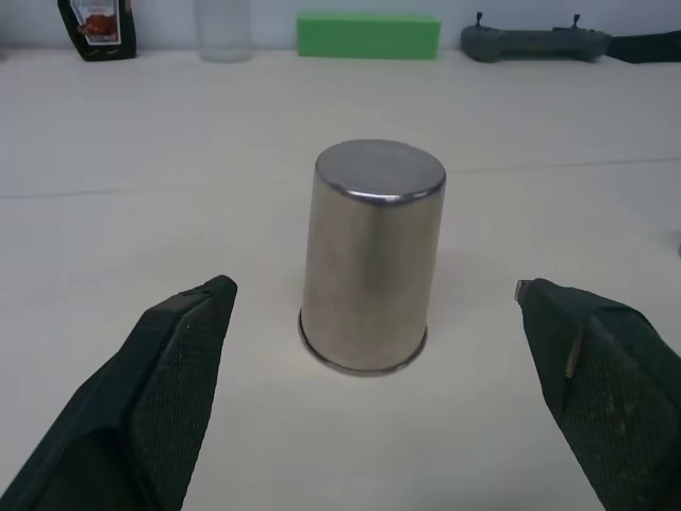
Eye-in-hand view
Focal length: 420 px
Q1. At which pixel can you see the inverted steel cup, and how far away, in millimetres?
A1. column 371, row 261, 167 millimetres

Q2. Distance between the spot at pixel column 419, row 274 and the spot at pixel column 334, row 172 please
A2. Best guess: 55 millimetres.

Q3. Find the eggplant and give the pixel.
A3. I don't see any eggplant in this image.

